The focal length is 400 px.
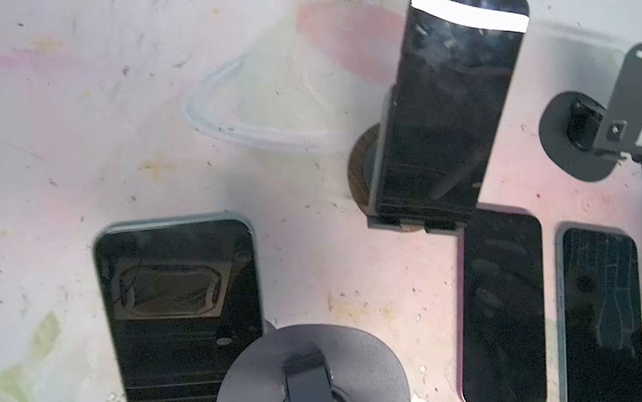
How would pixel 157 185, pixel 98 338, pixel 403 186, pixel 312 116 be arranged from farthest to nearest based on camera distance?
1. pixel 312 116
2. pixel 157 185
3. pixel 98 338
4. pixel 403 186

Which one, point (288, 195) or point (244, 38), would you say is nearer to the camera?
point (288, 195)

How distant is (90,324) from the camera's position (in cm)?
30.1

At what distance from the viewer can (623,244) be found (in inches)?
13.10

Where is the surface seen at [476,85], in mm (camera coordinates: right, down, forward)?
(97, -66, 243)

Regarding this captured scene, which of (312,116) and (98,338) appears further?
(312,116)

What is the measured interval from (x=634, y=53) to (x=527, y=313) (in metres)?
0.205

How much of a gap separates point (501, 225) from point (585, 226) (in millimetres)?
89

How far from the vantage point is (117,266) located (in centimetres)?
18.9

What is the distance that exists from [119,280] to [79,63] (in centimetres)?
24.1

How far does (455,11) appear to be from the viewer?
0.746ft

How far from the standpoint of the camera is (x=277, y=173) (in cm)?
33.9

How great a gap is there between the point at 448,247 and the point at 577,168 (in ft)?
0.496

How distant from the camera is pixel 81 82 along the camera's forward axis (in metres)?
0.350

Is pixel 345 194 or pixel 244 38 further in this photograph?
pixel 244 38

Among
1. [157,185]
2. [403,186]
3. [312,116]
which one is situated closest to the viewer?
[403,186]

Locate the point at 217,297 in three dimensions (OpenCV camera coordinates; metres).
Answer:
(-0.049, 0.044, 0.199)

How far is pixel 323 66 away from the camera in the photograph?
369 mm

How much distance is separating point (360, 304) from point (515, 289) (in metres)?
0.129

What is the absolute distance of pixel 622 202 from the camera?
354mm

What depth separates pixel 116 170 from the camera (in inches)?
13.06

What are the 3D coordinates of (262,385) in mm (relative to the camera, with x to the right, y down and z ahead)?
(-23, 71, 165)
